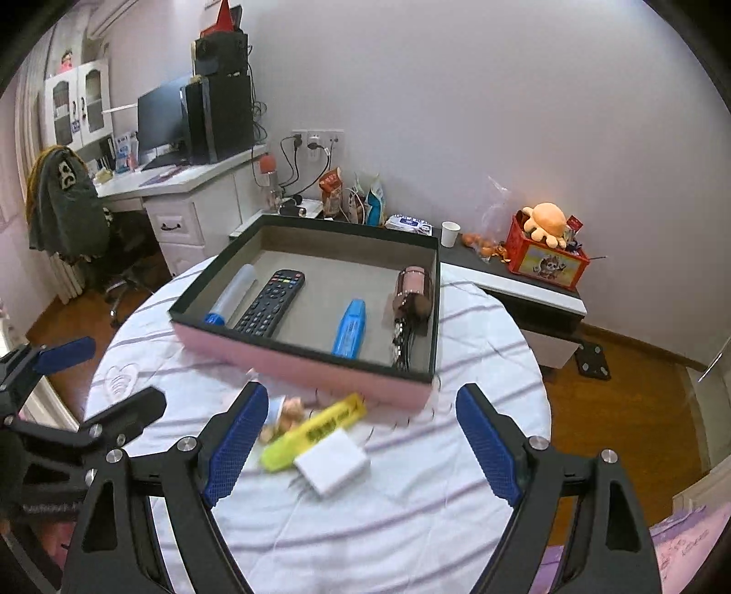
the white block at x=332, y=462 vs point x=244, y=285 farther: point x=244, y=285
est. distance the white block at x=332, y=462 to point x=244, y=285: 24.8 centimeters
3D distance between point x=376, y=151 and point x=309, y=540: 120.9 centimeters
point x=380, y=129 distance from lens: 95.7 centimeters
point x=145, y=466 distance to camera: 5.8 centimeters
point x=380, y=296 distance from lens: 36.2 centimeters
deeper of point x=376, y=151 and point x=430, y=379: point x=376, y=151
